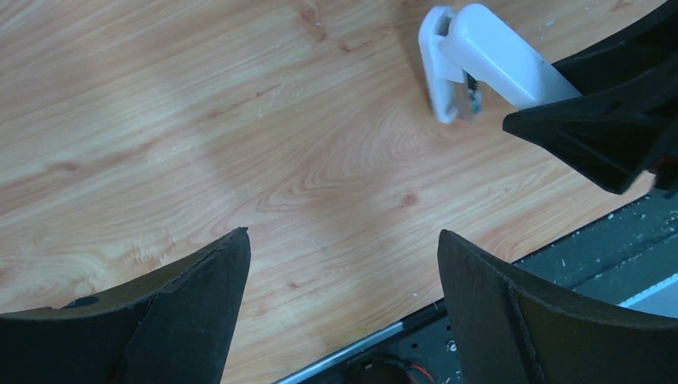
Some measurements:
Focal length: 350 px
The estimated depth of the point at (236, 163) from the camera is 28.5 centimetres.
Depth-wise, the point at (451, 368) exceeds the point at (17, 303) by 9.5 centimetres.
Looking through the camera, the point at (561, 234) is about 36.7 centimetres away.
Of the pair the point at (610, 202) and the point at (556, 14), the one farther out is the point at (610, 202).
From the lens, the point at (626, 65) is about 19.0 centimetres away.
Straight-line distance, the point at (451, 368) to the point at (610, 202): 24.7 centimetres.
